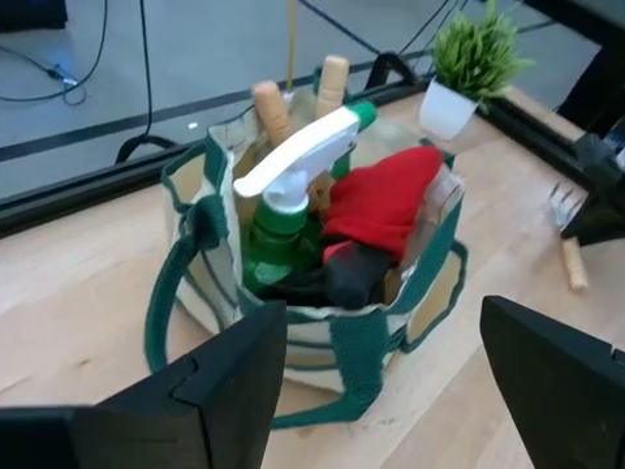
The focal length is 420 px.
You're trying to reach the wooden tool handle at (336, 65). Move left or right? I'd say left.
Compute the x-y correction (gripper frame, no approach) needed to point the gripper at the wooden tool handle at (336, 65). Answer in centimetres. The gripper should go 1.4 centimetres left and 6.8 centimetres up.
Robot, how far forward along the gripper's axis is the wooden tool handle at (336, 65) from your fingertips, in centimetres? Approximately 19.8 centimetres.
